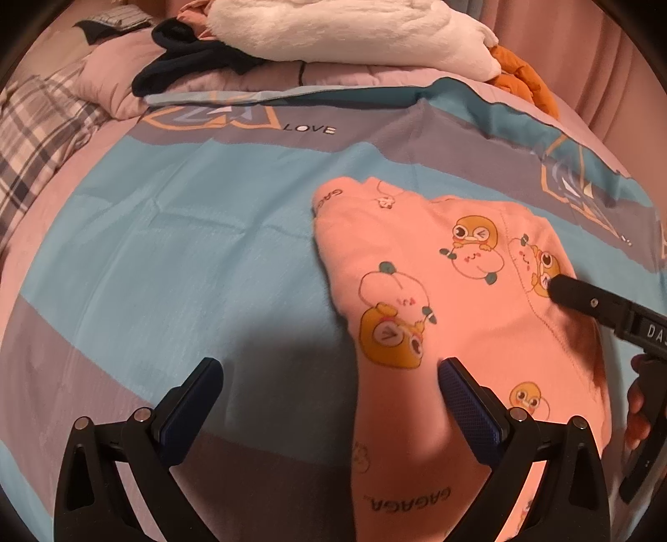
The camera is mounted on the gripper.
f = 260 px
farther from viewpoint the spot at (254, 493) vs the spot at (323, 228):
the spot at (323, 228)
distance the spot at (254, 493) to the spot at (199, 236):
16.2 cm
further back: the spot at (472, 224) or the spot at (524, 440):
the spot at (472, 224)
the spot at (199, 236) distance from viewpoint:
16.2 cm
